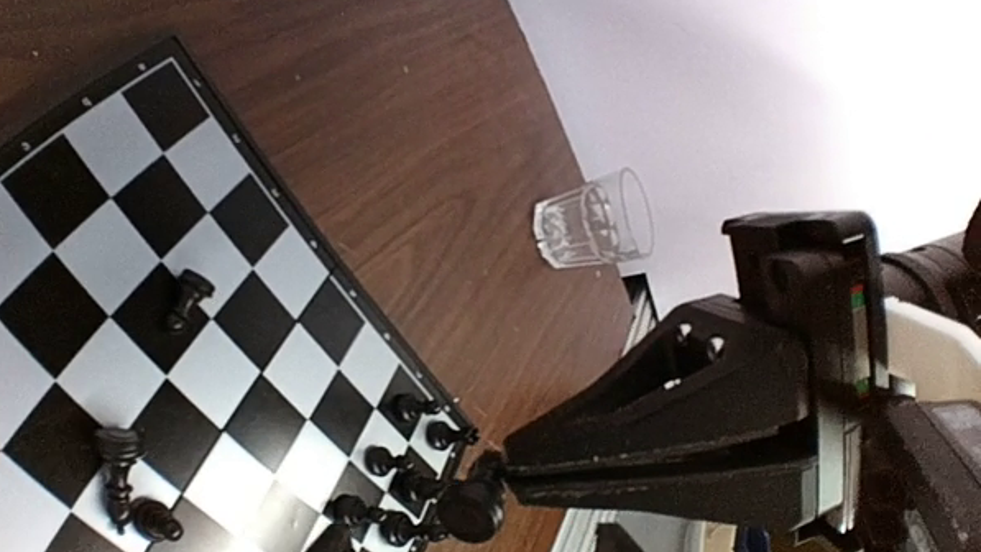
Prompt: How far away along the pointing direction is the black pawn at <442, 436> from the gripper fingertips? Use a full sentence.
Response: Ignoring sideways offset, the black pawn at <442, 436> is ahead of the fingertips along the tool axis by 17.5 cm.

Prompt: For the tool to point directly at the chessboard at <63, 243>, does it move up or down in the camera picture? Use a full sentence.
Response: To be aimed dead at the chessboard, I should move in my camera view up.

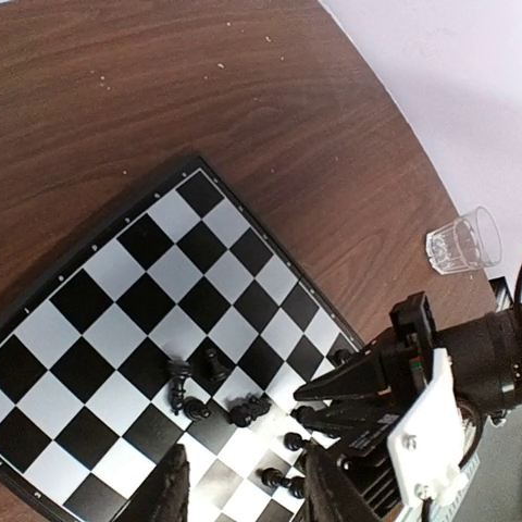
Prompt: How far away along the pointing direction is the black pawn at <219, 372> from the gripper fingertips? Use a full sentence.
Response: Ignoring sideways offset, the black pawn at <219, 372> is ahead of the fingertips along the tool axis by 14.2 cm.

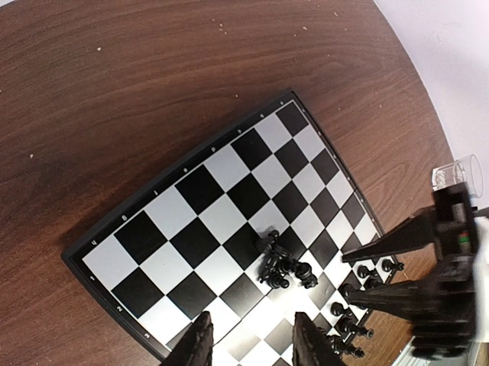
Prompt: How far away along the pointing direction is the board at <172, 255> from the gripper fingertips? Use a full sentence.
Response: Ignoring sideways offset, the board is ahead of the fingertips along the tool axis by 9.1 cm.

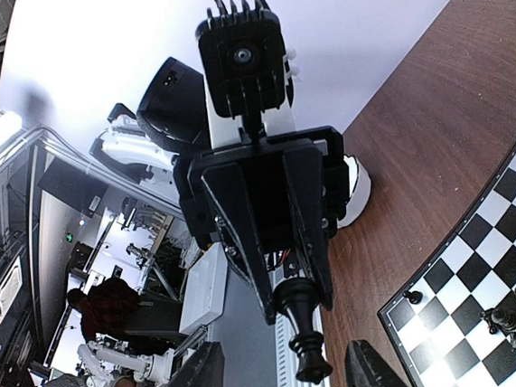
Prompt: How far away along the pointing direction is the black pawn at <414, 297> from the gripper fingertips? Use a full sentence.
Response: Ignoring sideways offset, the black pawn at <414, 297> is ahead of the fingertips along the tool axis by 17.4 cm.

